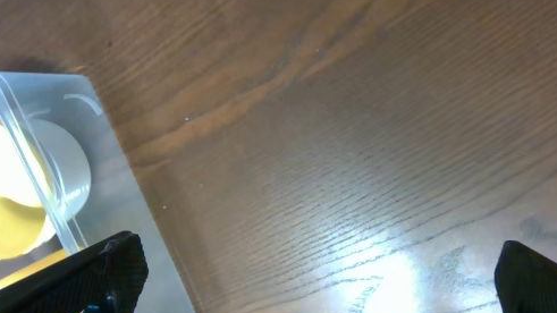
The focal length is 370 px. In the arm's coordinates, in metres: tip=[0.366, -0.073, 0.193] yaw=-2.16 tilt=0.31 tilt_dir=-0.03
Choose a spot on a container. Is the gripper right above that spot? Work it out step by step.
Container: pixel (42, 107)
Spot straight below the gripper: (360, 135)
Error right in the image ≈ -0.228 m
Error up in the image ≈ 0.023 m
Image right, in the arm's axes = (cos(yaw), sin(yaw)) = (cos(-2.16), sin(-2.16)) = (-0.556, -0.831)
Image up, in the arm's axes = (-sin(yaw), cos(yaw)) = (0.831, -0.556)
Move = error right · image right + error up · image up = -0.228 · (-0.556, -0.831) + 0.023 · (0.831, -0.556) = (0.146, 0.177) m
Target = tip + move = (0.366, -0.073) + (0.146, 0.177) = (0.512, 0.104) m
Length of the move = √(0.146² + 0.177²) = 0.229 m
Lined up (within 0.02 m)? 0.229 ≥ 0.02, so no
